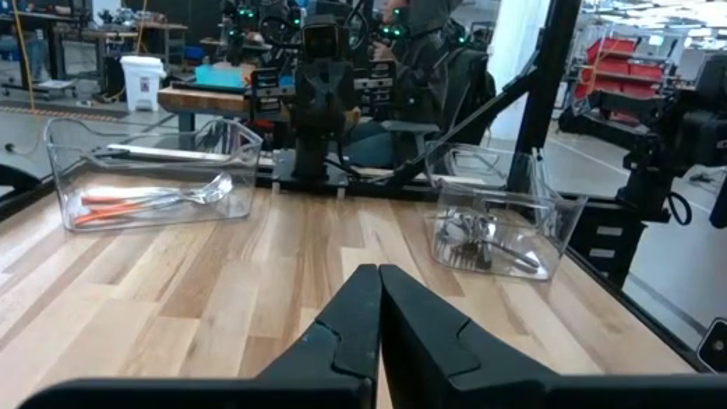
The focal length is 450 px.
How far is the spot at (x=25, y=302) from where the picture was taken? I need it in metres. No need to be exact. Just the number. 0.38
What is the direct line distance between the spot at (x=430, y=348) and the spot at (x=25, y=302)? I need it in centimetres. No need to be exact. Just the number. 45
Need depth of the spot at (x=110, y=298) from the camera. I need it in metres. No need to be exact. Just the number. 0.40
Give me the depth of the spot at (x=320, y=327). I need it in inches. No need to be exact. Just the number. 3
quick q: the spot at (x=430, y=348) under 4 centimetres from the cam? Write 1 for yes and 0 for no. 0
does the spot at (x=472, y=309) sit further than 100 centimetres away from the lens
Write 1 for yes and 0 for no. 0
